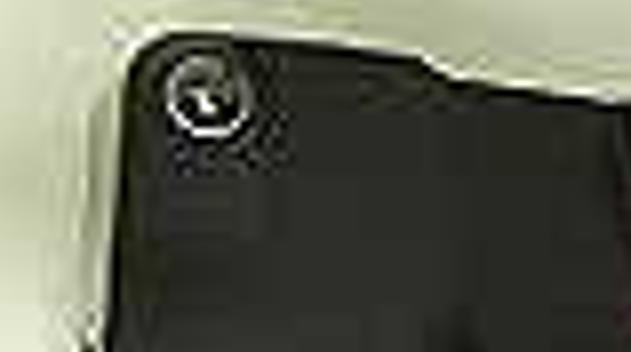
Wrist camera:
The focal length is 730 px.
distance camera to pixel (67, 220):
75.7 cm.
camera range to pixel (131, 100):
47.5 cm.
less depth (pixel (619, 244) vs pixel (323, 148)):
Pixel (323, 148).
